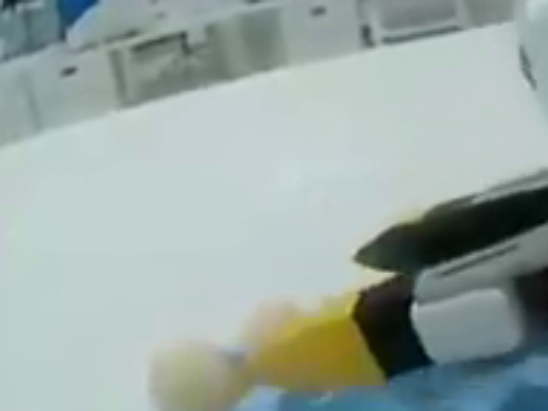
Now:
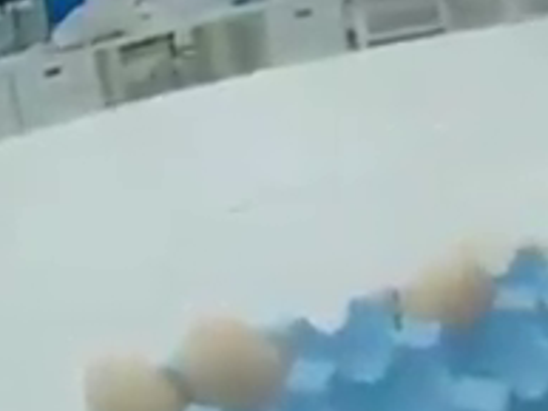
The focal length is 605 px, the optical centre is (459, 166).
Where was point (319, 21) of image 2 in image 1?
[334, 19]
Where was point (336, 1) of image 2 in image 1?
out of view
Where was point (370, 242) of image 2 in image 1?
hidden
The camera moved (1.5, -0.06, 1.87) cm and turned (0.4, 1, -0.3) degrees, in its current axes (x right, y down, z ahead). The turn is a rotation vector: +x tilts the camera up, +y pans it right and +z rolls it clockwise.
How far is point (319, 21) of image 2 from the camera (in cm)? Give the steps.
In image 1: (334, 19)
Lens distortion: too large to triangulate
Depth by eye ≈ 276.5 cm
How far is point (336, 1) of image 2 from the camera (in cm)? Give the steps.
In image 1: out of view, so can't triangulate
Depth by eye ≈ 279.5 cm
